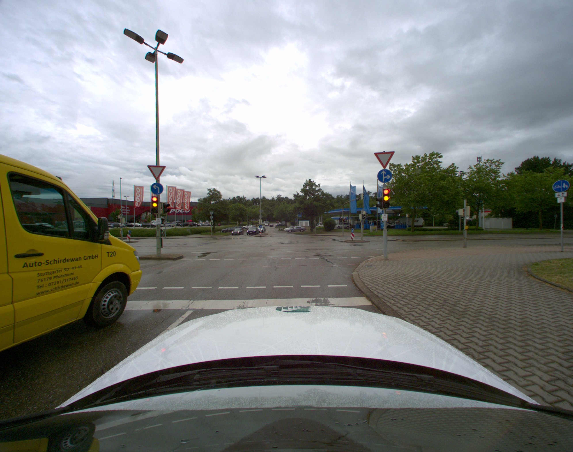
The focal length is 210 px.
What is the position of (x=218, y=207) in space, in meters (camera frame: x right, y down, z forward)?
(-14.54, -3.39, 43.50)

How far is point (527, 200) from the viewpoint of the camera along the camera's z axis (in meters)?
41.8

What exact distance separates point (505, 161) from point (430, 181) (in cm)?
1646

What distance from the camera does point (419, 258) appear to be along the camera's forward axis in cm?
897

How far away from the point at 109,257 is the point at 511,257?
42.0ft

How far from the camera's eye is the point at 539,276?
17.2ft

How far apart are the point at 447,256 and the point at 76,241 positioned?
1159cm

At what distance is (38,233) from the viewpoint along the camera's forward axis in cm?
237

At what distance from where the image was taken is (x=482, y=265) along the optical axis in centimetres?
715

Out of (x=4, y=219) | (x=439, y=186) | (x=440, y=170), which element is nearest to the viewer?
(x=4, y=219)

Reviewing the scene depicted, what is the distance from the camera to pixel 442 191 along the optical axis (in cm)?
2873

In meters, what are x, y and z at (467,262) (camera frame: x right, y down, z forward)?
(6.31, 1.33, 7.65)

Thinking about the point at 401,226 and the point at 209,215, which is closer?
the point at 209,215

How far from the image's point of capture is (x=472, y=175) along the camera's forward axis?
3581cm

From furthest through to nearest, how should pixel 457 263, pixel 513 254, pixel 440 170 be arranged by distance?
1. pixel 440 170
2. pixel 513 254
3. pixel 457 263

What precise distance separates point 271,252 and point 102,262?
1009 cm

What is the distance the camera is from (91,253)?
3.02 m

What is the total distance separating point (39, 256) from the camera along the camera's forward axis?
7.87ft

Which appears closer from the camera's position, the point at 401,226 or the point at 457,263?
the point at 457,263

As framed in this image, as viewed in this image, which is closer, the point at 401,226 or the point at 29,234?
the point at 29,234

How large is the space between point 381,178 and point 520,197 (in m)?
41.1

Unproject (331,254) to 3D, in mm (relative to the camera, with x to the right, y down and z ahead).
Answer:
(2279, 1632, 11992)

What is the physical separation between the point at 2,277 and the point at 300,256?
32.3ft
